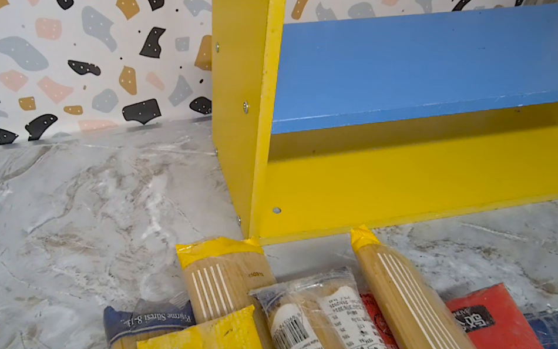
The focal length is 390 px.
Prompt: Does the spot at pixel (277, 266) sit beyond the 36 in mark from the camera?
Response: Nope.

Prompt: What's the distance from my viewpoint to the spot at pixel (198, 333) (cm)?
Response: Roughly 25.9 cm from the viewpoint.

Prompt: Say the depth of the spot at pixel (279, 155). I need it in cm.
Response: I'd say 53.5 cm.

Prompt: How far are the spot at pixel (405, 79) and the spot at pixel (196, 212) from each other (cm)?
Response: I'd say 25.1 cm.

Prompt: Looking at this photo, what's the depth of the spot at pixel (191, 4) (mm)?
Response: About 556 mm.

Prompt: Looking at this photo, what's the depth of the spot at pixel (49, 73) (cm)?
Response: It's about 51.8 cm away.

